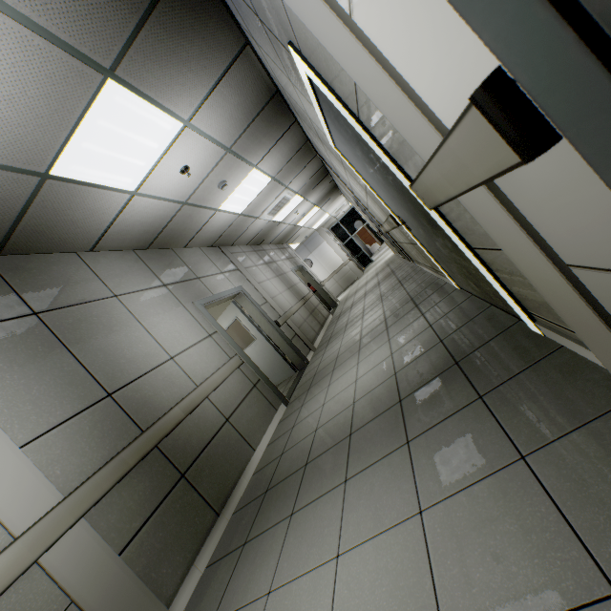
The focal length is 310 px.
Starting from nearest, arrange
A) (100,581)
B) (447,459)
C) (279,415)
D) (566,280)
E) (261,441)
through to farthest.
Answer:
(566,280), (447,459), (100,581), (261,441), (279,415)

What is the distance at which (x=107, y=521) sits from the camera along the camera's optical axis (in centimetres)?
218

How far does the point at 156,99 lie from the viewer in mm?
2742

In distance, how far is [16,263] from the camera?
298 centimetres

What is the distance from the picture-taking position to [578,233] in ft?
2.52

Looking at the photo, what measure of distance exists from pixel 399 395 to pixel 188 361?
8.69 ft

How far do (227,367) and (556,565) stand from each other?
3847mm

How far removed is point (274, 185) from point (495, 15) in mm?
6428

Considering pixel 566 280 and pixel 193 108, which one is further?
pixel 193 108

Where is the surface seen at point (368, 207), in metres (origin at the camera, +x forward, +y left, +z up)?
(6.08, -1.26, 1.95)

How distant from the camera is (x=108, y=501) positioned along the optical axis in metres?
2.26

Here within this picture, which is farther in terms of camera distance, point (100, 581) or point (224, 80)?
point (224, 80)

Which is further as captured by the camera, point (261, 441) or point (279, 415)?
point (279, 415)

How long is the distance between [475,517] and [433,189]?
4.36 ft

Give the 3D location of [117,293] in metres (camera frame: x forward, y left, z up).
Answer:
(3.72, 2.28, 0.15)

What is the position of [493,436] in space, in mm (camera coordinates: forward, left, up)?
(1429, -877, -614)

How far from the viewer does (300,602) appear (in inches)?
57.4

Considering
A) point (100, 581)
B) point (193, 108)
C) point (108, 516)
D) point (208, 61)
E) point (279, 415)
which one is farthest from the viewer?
point (279, 415)

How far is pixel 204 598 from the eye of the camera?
208 cm

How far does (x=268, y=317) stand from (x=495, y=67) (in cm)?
603

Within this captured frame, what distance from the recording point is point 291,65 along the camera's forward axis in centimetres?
218

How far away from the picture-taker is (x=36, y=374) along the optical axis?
2463 mm

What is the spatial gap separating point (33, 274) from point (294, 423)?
321 centimetres
